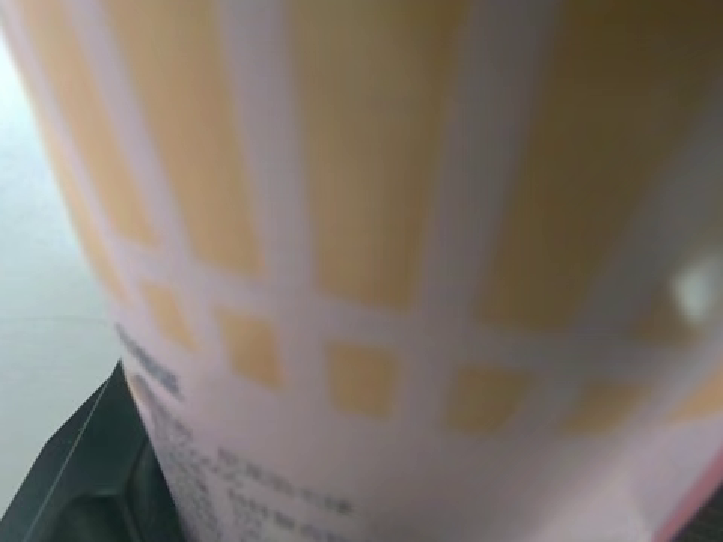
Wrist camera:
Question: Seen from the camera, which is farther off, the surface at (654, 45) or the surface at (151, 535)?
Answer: the surface at (151, 535)

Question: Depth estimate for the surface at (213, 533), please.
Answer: 6.2 centimeters

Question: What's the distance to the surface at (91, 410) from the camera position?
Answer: 6.5 centimeters

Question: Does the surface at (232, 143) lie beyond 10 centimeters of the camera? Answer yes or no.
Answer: no

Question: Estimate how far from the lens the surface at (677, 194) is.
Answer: 4.3 centimeters

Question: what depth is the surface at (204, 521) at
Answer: 6.2 centimeters

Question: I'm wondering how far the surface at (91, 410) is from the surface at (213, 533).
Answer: 1.9 centimeters

